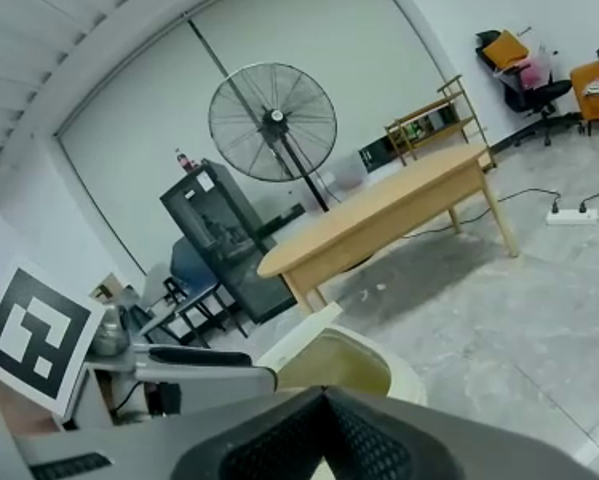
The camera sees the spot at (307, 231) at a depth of 1.037 m.
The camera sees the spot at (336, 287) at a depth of 1.446 m.
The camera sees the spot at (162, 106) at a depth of 1.942 m.
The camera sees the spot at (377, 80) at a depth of 1.907 m.
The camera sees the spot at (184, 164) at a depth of 1.548 m.
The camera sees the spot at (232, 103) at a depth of 1.383 m.
